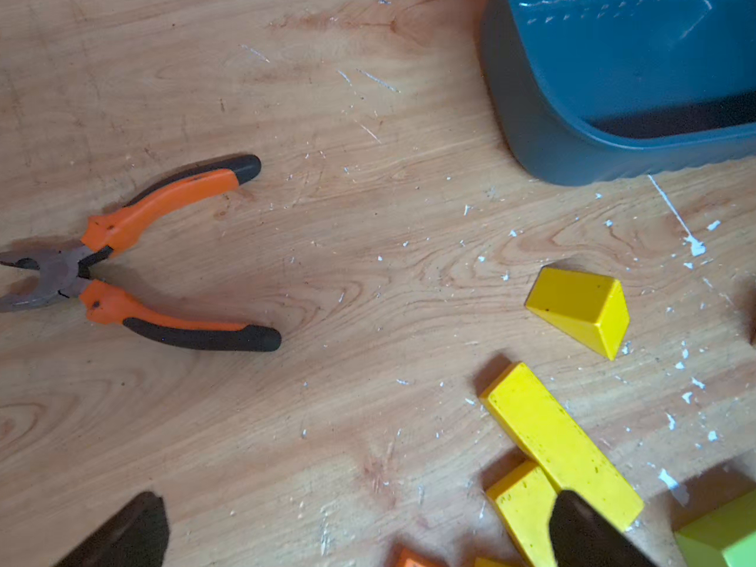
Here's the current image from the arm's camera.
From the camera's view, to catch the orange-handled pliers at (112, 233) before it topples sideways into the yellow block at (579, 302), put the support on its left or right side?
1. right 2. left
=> 1. right
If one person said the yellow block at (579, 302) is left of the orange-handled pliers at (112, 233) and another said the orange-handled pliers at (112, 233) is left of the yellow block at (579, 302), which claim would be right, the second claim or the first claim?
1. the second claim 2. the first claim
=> 1. the second claim
